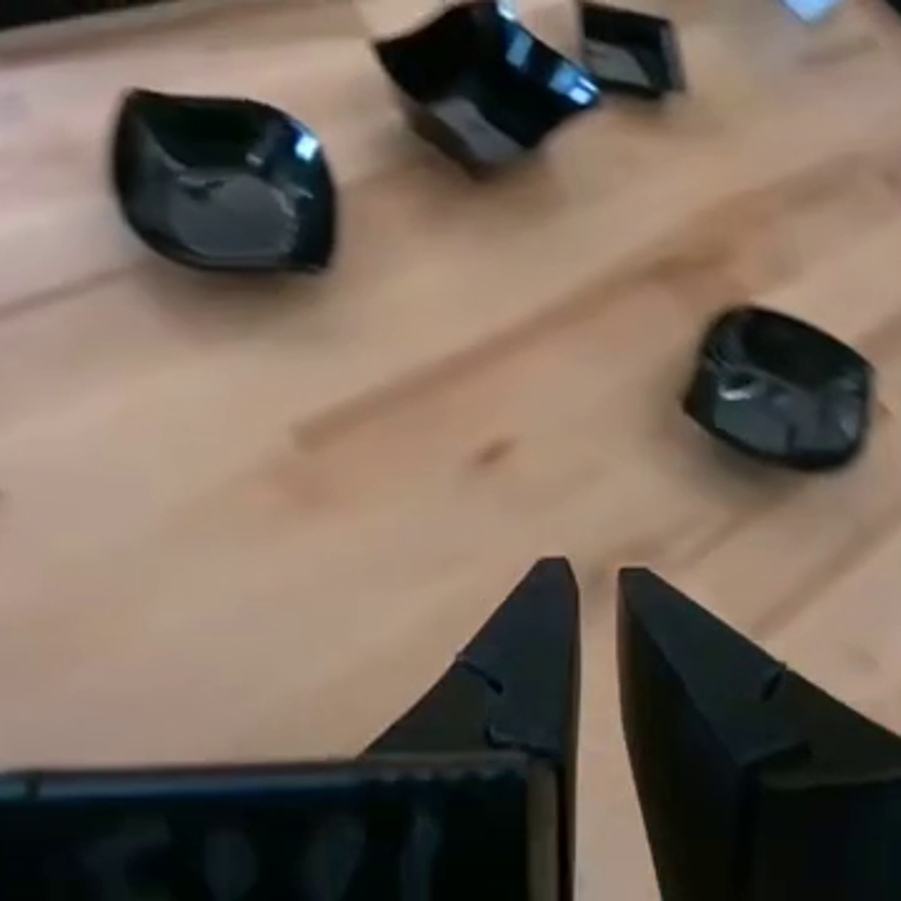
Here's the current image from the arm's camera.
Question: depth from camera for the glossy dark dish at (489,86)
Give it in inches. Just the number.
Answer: 16.4

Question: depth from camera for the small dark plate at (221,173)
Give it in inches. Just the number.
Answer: 12.8

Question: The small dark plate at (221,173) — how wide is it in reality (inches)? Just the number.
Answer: 3.3

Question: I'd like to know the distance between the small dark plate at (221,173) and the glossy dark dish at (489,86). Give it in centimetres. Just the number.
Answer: 15.8

